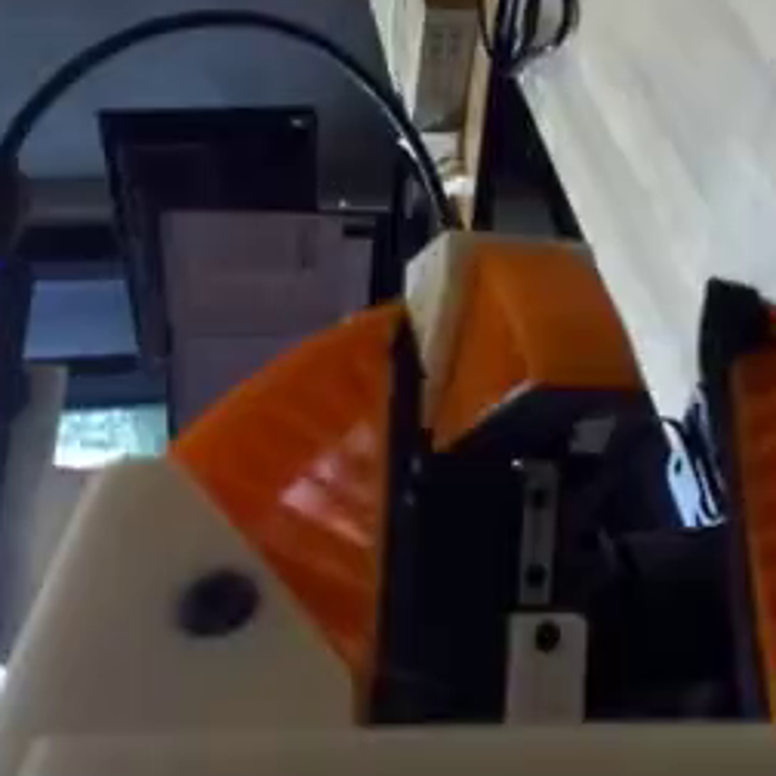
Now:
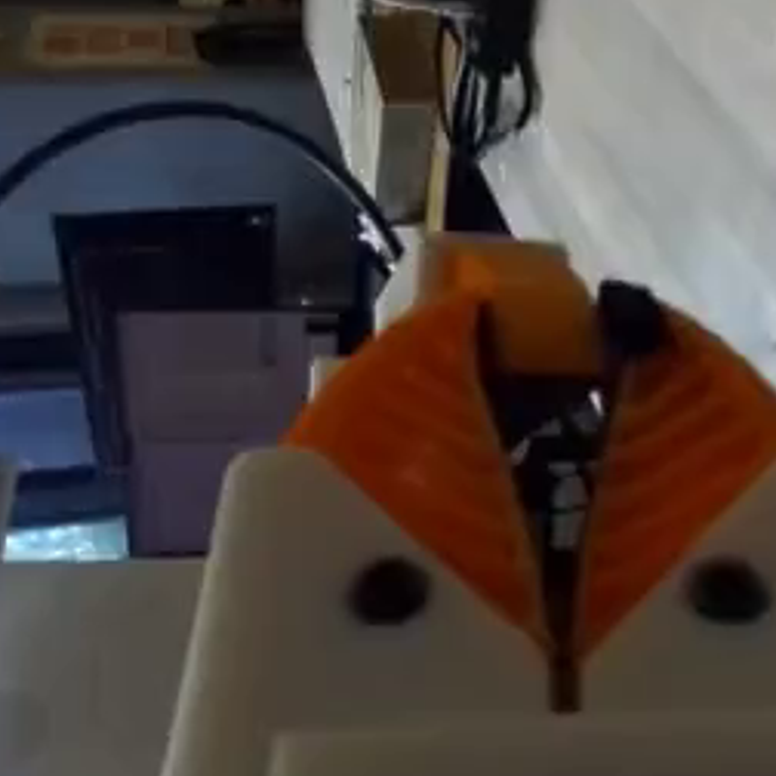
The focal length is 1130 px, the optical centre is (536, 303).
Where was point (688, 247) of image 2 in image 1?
[714, 174]
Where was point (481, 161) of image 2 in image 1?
[519, 74]
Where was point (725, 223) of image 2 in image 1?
[749, 151]
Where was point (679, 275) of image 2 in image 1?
[706, 202]
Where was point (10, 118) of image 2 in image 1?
[57, 11]
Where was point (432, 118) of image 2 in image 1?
[473, 28]
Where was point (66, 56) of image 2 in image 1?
out of view
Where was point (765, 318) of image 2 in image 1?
out of view
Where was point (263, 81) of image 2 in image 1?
out of view
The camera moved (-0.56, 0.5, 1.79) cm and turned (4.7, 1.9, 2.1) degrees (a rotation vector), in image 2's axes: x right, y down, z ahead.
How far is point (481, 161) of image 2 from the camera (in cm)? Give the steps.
Match in image 1: (519, 74)
Lens distortion: small
Without the rotation = (519, 74) rotated by (-4.7, -1.9, -2.1) degrees = (475, 170)
Disparity in y = 170 - 161 = 9 px, too small to triangulate
Depth by eye ≈ 82.6 cm
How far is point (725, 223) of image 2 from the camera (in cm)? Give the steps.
Match in image 1: (749, 151)
Lens distortion: small
Without the rotation = (749, 151) rotated by (-4.7, -1.9, -2.1) degrees = (705, 238)
Disparity in x = 705 - 725 = -20 px
Pixels from centre = 705 - 536 = 169 px
Depth = (focal length · move right - pixels from centre · move ahead) / disparity = (1130 · (-0.56) - 169 · 1.79) / (-20) = (-632.8 - 302.51) / (-20) = -935.31 / (-20) = 46.8 cm
